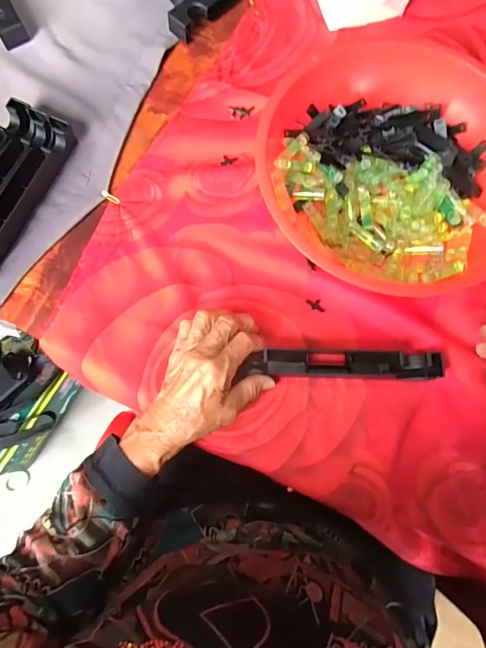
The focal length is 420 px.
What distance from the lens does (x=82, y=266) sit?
0.42m

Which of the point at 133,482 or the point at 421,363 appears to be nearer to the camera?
the point at 133,482

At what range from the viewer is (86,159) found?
1.479ft

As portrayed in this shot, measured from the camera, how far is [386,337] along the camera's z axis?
16.72 inches

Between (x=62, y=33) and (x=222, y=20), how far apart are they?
0.19 metres

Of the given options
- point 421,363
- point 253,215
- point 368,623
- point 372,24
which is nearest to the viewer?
point 368,623

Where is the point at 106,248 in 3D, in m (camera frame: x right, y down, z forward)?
(-0.143, -0.078, 0.429)

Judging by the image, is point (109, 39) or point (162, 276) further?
point (109, 39)

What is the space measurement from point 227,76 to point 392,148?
0.669ft

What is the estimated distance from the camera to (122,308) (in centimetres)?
42.0

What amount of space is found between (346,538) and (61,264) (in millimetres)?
403

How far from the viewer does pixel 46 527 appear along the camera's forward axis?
0.33 metres

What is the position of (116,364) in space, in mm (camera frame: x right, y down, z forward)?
(-123, 39, 402)

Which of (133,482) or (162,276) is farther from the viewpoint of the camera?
(162,276)

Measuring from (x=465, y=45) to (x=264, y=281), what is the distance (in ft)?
1.21

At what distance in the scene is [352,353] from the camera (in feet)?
1.35

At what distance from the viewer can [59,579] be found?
0.32 m

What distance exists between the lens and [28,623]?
0.940 ft

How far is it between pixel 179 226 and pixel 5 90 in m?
0.26

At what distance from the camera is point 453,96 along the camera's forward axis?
437mm

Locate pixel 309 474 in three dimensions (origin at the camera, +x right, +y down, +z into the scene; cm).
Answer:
(6.0, 13.9, 39.6)

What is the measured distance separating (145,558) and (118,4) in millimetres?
618

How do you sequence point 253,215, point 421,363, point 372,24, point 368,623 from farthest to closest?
point 372,24
point 253,215
point 421,363
point 368,623
